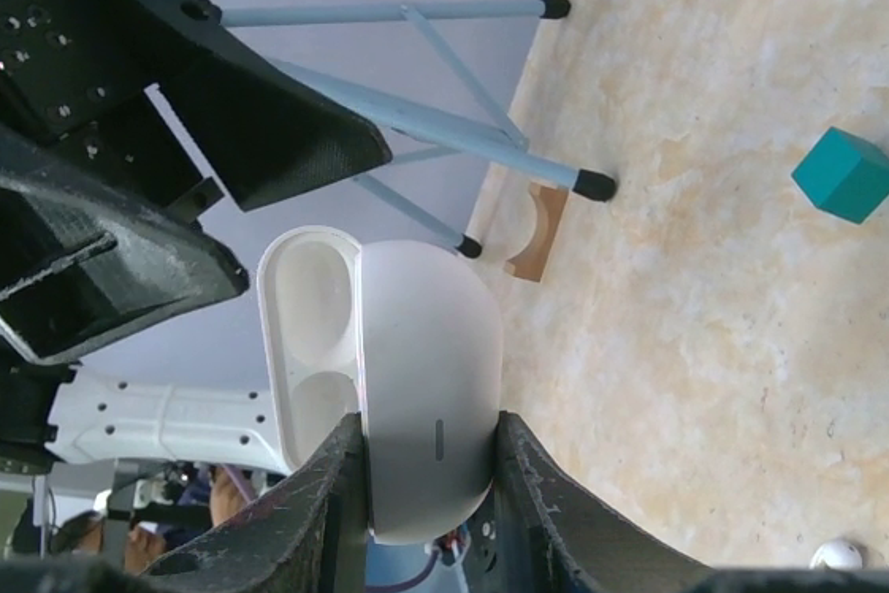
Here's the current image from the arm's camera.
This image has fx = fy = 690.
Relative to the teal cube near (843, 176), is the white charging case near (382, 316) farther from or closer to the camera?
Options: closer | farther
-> closer
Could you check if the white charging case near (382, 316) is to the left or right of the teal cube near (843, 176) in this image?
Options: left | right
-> left
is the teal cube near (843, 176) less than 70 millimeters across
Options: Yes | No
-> Yes
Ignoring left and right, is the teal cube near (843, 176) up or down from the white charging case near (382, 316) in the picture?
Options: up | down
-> up
